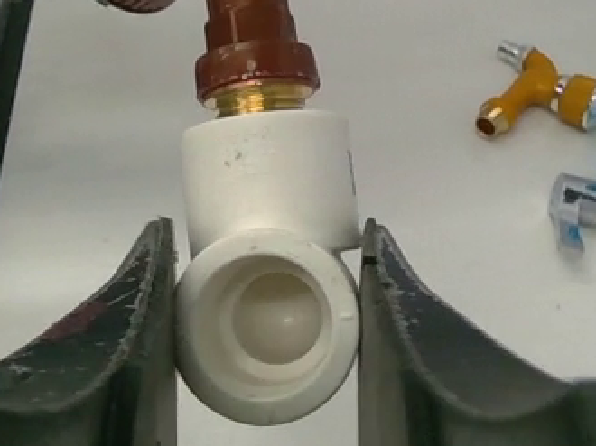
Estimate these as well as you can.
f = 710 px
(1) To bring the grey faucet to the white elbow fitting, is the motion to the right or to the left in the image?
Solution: left
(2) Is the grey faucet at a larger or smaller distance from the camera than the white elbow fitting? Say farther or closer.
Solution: farther
